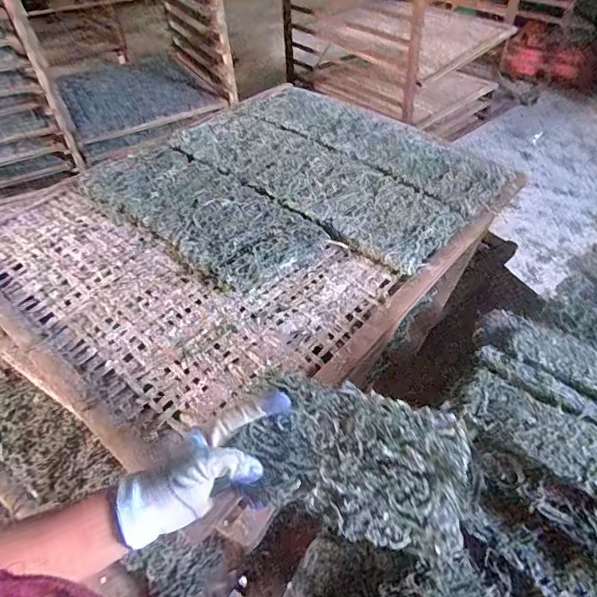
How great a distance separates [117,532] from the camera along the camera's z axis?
402 millimetres

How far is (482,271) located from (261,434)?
0.69 m

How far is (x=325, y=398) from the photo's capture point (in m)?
0.46

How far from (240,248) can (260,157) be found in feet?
1.09

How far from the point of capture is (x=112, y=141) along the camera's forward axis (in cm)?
238.5

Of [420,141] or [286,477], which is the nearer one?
[286,477]

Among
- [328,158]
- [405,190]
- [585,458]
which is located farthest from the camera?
[328,158]

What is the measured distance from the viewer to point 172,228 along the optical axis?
84.8 centimetres

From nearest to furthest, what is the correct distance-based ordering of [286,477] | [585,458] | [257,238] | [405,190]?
1. [286,477]
2. [585,458]
3. [257,238]
4. [405,190]

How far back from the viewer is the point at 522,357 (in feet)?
1.78

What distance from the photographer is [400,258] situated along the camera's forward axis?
795mm

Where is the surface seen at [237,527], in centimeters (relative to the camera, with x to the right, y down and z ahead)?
(-7.2, 27.5, 57.1)

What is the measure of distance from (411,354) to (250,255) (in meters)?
0.33

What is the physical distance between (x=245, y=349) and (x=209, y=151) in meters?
0.59

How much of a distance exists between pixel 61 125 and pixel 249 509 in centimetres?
230.4

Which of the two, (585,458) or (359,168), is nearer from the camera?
(585,458)

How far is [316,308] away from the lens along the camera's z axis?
28.67 inches

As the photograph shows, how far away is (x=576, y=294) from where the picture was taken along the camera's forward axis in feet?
2.45

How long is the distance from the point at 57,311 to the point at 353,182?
59.9cm

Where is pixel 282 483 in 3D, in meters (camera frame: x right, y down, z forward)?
(-0.014, 0.164, 0.418)

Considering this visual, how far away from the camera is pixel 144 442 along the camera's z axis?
1.963ft

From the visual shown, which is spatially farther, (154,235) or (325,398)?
(154,235)

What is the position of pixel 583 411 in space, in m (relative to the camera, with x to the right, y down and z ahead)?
(0.321, 0.126, 0.494)
